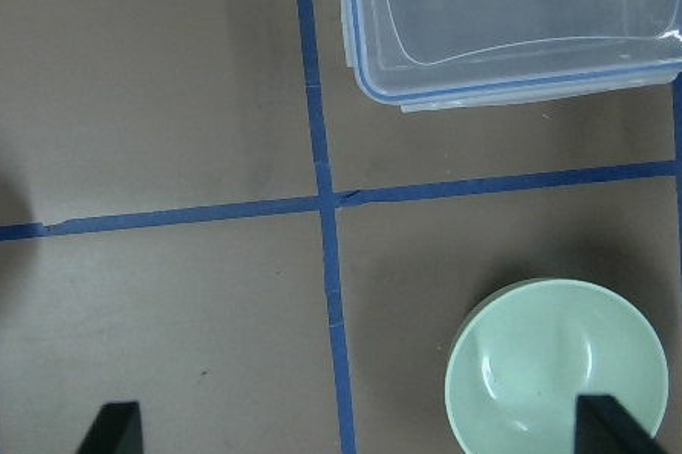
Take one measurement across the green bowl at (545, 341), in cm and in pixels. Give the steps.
True span ≈ 13.6 cm
Edge pixels: (460, 445), (641, 314)
Span in pixels = sqrt((641 - 460)^2 + (445 - 314)^2) = 223 px
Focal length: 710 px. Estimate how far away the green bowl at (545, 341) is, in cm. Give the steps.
Depth = focal length * true span / span in pixels = 710 * 13.6 / 223 = 43.3 cm
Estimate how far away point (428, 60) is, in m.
0.388
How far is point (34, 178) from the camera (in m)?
0.475
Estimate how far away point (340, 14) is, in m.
0.463
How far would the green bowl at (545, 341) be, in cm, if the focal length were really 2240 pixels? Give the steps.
Depth = focal length * true span / span in pixels = 2240 * 13.6 / 223 = 136.6 cm
